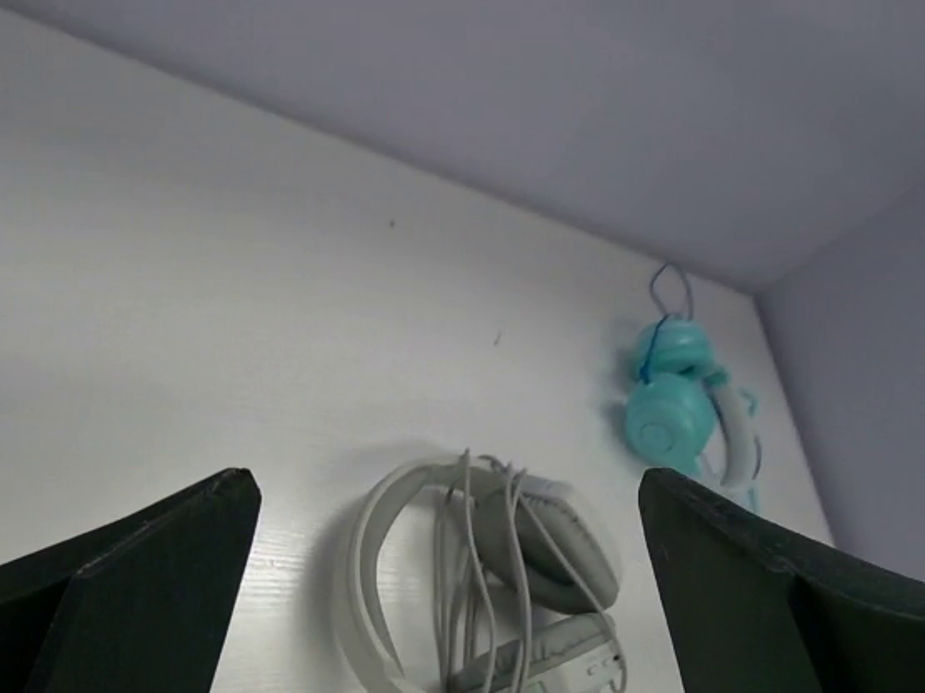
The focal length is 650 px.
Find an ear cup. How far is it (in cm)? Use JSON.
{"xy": [672, 417], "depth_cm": 59.8}
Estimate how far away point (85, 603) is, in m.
0.09
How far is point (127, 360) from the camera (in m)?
0.42
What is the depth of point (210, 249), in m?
0.49
